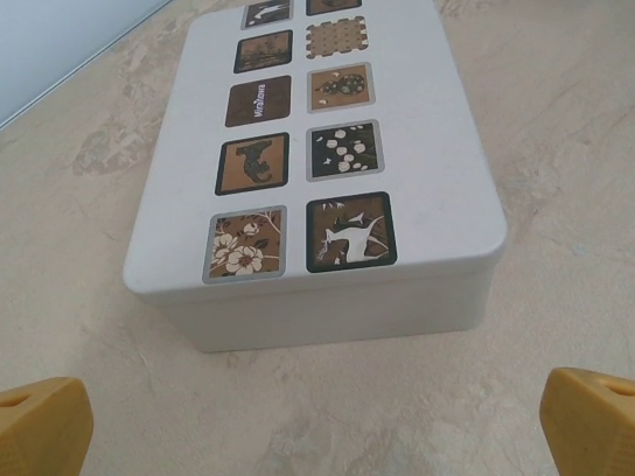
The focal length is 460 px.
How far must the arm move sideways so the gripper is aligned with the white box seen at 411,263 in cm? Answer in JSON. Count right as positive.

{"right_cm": 4.2}

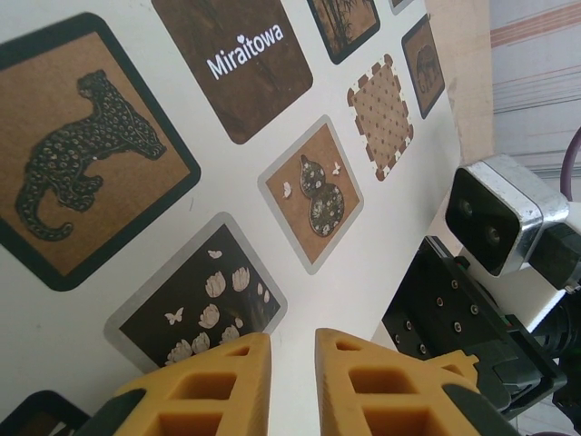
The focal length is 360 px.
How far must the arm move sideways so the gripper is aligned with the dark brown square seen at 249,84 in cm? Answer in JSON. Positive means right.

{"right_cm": -1.1}

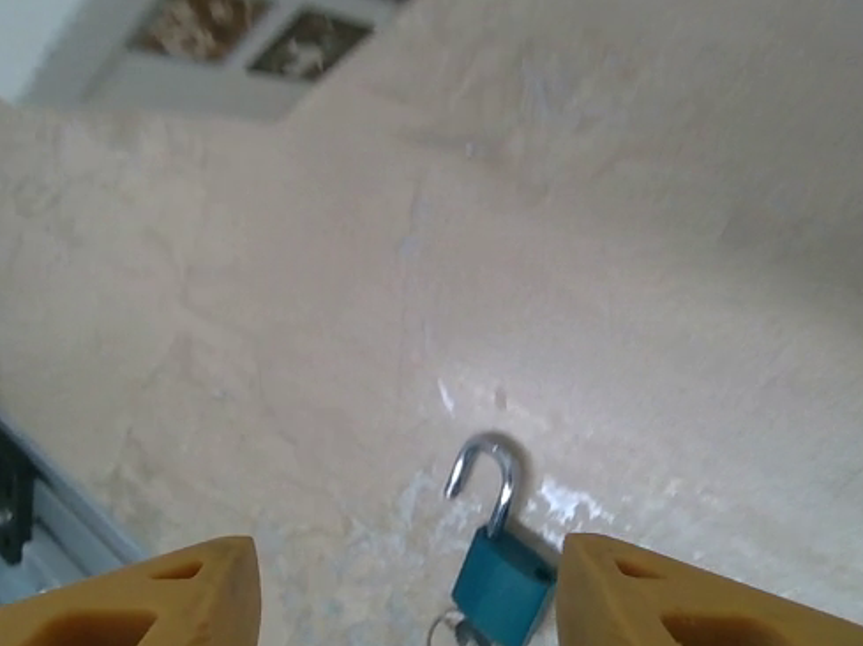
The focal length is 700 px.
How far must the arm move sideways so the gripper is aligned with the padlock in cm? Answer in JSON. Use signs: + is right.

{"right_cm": 2.5}

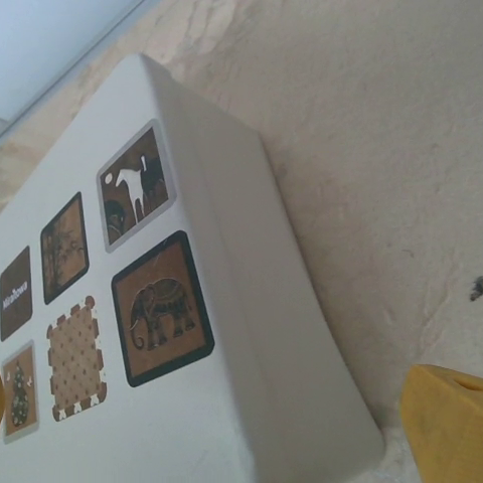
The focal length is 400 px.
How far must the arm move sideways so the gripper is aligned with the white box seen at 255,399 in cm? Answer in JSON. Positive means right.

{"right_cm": 1.4}

